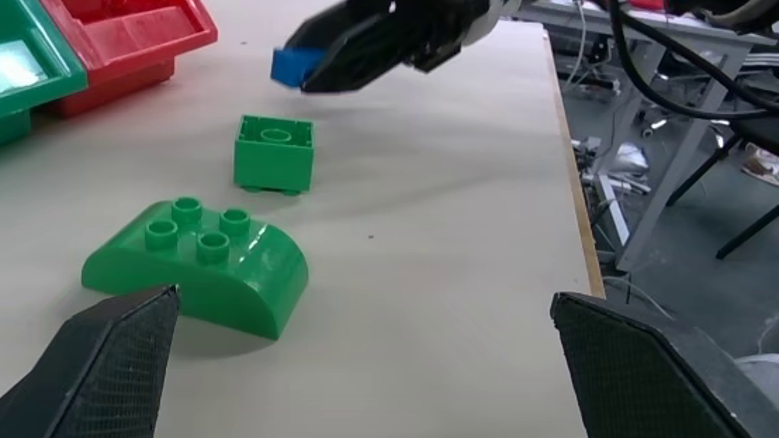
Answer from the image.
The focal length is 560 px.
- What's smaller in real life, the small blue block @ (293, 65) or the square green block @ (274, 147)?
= small blue block
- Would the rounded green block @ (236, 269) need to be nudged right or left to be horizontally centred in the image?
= right
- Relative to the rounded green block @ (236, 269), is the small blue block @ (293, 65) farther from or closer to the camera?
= farther
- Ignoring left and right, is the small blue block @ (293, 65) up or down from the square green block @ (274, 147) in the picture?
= up
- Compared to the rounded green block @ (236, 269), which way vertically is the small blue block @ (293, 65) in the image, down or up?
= up
